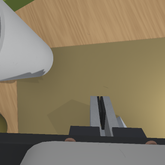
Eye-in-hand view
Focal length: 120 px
Am I right that the cup @ x=12, y=48 is closer to the camera than the surface at x=62, y=94, or not? -> yep
From the camera, how far is the surface at x=121, y=38, in meters? Answer in a sentence. -> The surface at x=121, y=38 is at a depth of 0.165 m.
How far does the surface at x=104, y=28 lie from the point of view of this shot, in meters? Answer in a sentence. -> The picture puts the surface at x=104, y=28 at a depth of 0.169 m.
